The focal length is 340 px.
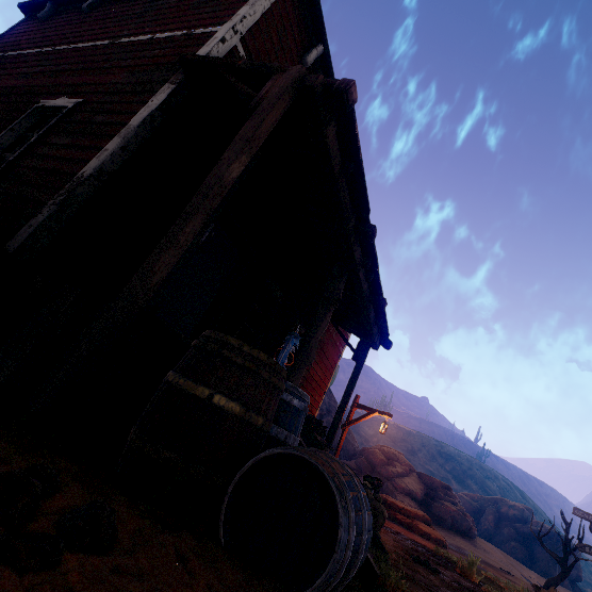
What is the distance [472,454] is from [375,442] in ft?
105

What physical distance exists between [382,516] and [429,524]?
9697 mm

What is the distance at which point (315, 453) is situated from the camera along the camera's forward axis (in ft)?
5.72

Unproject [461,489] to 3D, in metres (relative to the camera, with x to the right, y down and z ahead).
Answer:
(25.42, 29.56, 50.63)

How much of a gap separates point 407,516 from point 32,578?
15.0 meters

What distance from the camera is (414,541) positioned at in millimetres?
8742

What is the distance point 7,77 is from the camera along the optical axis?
6647 mm

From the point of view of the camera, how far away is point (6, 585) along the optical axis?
2.51 feet

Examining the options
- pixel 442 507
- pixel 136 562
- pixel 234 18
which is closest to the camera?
pixel 136 562

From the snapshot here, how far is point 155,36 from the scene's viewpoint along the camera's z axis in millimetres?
5428

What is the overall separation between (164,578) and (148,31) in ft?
23.5

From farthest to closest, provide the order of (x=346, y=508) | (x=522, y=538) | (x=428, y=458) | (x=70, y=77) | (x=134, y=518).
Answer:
(x=428, y=458) → (x=522, y=538) → (x=70, y=77) → (x=346, y=508) → (x=134, y=518)

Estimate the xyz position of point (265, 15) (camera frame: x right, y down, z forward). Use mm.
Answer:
(-440, -4248, 5228)

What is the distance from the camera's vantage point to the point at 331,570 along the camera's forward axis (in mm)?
1413

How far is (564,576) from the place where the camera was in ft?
43.4

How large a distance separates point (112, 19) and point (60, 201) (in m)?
5.57

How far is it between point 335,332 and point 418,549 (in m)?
6.09

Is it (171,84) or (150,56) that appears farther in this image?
(150,56)

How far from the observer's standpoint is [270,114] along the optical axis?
119 inches

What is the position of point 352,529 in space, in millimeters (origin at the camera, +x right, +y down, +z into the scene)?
(265, 1069, 1537)

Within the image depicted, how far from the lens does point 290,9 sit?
18.6 feet

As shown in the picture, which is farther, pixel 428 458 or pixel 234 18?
pixel 428 458

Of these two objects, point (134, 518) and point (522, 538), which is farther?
point (522, 538)
